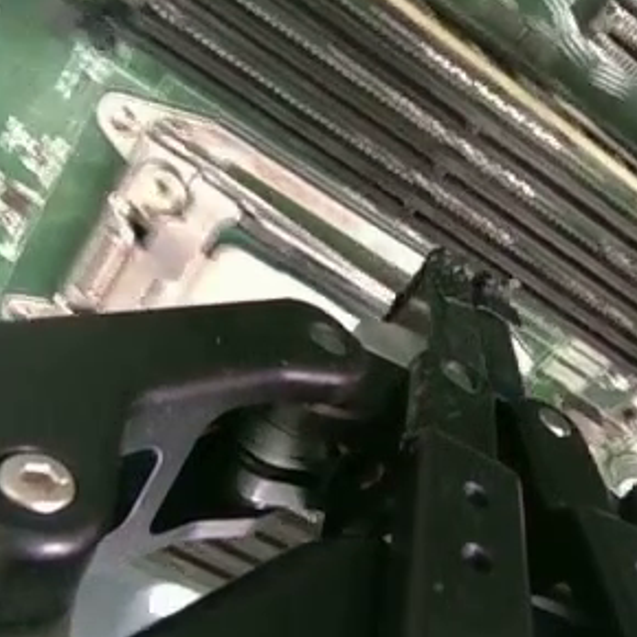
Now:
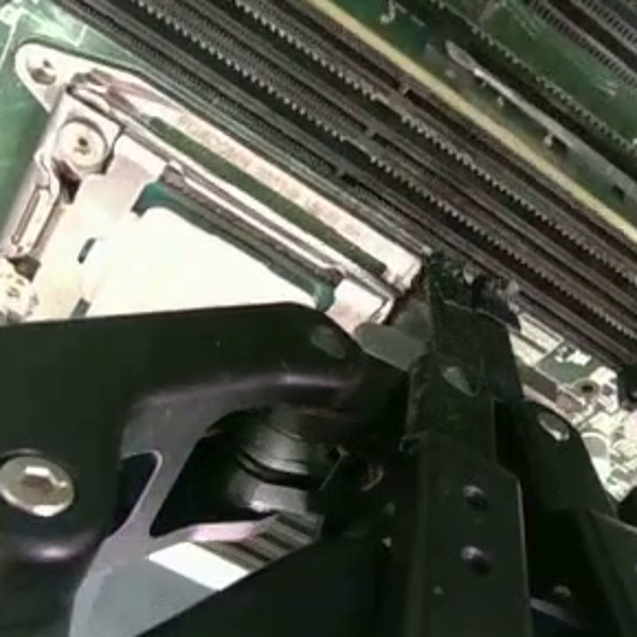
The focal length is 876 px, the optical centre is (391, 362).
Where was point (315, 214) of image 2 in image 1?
[379, 251]
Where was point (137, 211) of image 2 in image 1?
[206, 253]
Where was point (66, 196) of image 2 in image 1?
[137, 242]
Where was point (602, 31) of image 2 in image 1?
out of view
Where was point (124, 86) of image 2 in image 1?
[203, 133]
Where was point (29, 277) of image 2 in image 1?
hidden
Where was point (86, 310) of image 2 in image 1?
hidden
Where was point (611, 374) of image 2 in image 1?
out of view
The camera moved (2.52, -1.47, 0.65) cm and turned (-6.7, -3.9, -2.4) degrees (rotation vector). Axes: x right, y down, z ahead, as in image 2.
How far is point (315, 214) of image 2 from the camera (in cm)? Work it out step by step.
Match in image 1: (379, 251)
Lens distortion: small
Corrected for the turn = (379, 251) rotated by (6.7, 3.9, 2.4) degrees = (446, 145)
Disparity in x = 446 − 315 = 131 px
Pixels from centre = 446 − 391 = 55 px
Depth = (focal length × move right − pixels from centre × move ahead) ÷ disparity = (876 × 2.52 − 55 × 0.65) ÷ 131 = (2207.52 − 35.75) ÷ 131 = 2171.77 ÷ 131 = 16.6 cm
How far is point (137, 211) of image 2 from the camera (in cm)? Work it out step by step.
Match in image 1: (206, 253)
Lens distortion: small
Corrected for the turn = (206, 253) rotated by (6.7, 3.9, 2.4) degrees = (271, 142)
Disparity in x = 271 − 137 = 134 px
Pixels from centre = 271 − 391 = -120 px
Depth = (focal length × move right − pixels from centre × move ahead) ÷ disparity = (876 × 2.52 − (-120) × 0.65) ÷ 134 = (2207.52 − (-78)) ÷ 134 = 2285.52 ÷ 134 = 17.1 cm
